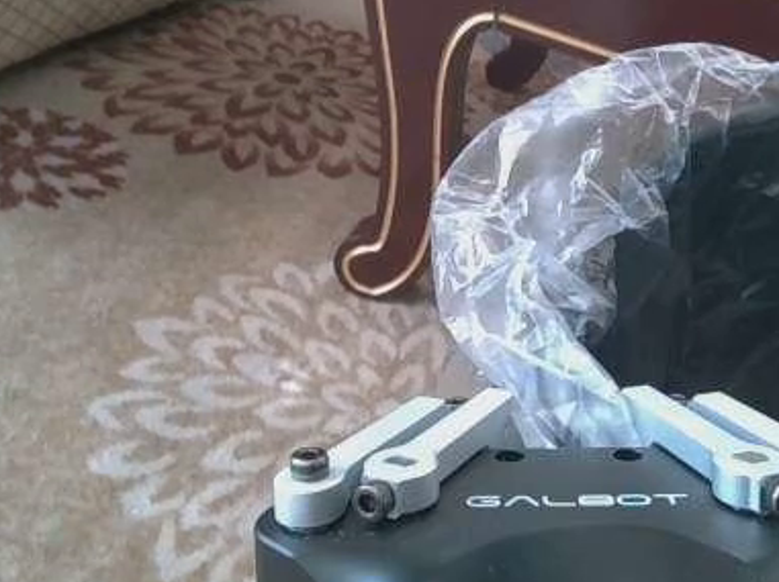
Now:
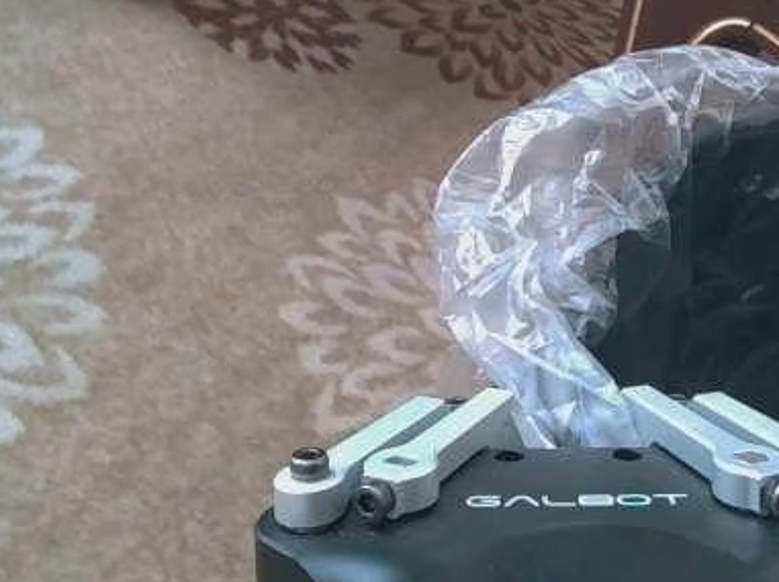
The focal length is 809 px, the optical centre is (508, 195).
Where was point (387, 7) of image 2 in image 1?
[151, 115]
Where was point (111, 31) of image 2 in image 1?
out of view
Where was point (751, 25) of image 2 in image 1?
[495, 18]
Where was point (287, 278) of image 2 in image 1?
[92, 426]
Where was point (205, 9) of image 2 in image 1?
out of view
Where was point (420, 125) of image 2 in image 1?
[214, 222]
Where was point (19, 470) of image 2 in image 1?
out of view
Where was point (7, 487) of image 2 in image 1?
out of view
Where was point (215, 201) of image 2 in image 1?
out of view
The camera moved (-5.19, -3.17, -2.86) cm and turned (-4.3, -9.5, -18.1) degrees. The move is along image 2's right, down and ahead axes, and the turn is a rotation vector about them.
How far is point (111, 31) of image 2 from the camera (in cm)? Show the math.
In image 1: out of view, so can't triangulate
Estimated depth: about 77.6 cm
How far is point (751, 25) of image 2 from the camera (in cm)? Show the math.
In image 1: (495, 18)
Lens distortion: small
Without the rotation = (495, 18) rotated by (4.3, 9.5, 18.1) degrees = (697, -23)
Disparity in x = 697 - 751 = -54 px
Pixels from centre = 697 - 508 = 189 px
Depth = (focal length * move right - pixels from centre * move ahead) / disparity = (809 * (-5.19) - 189 * (-2.86)) / (-54) = (-4198.71 - (-540.54)) / (-54) = -3658.17 / (-54) = 67.7 cm
